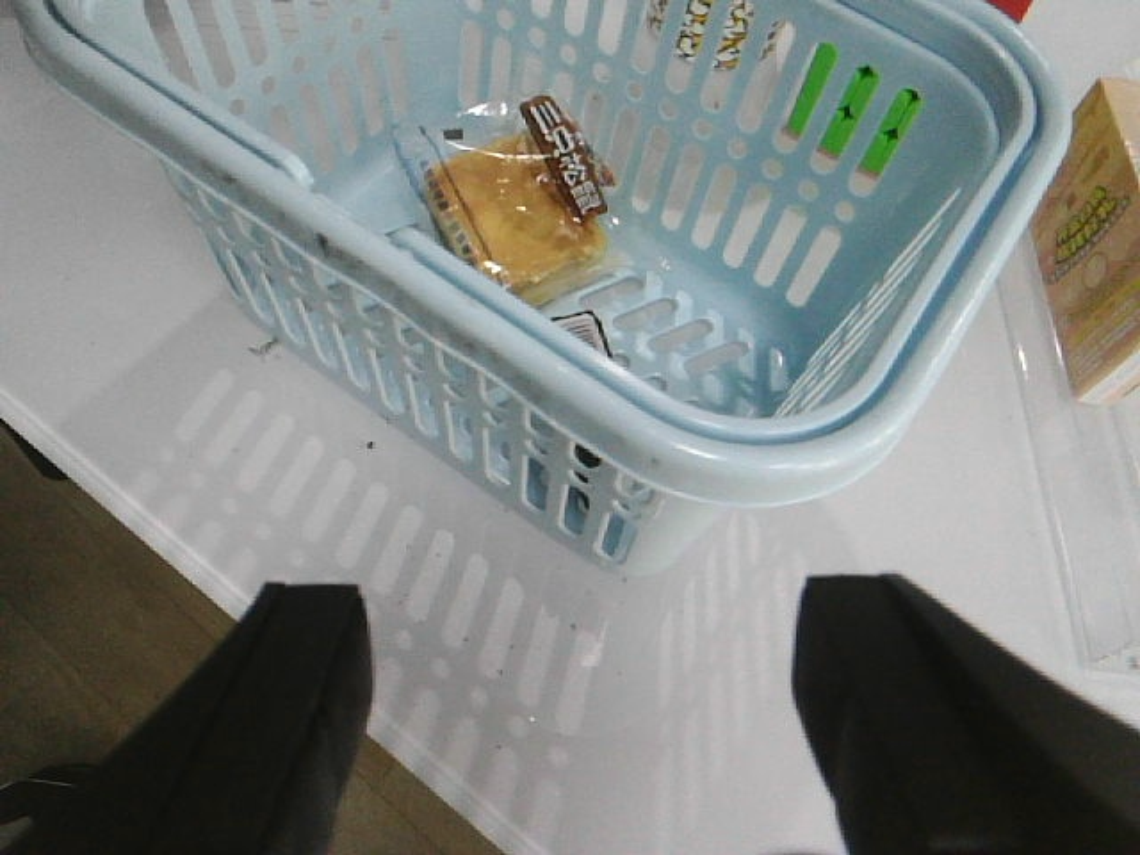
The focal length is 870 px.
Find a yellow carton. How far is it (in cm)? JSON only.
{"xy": [1087, 221], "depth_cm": 46.5}
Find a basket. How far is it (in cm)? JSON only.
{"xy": [832, 170], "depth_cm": 37.9}
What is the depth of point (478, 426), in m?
0.331
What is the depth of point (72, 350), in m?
0.418
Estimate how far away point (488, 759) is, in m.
0.350
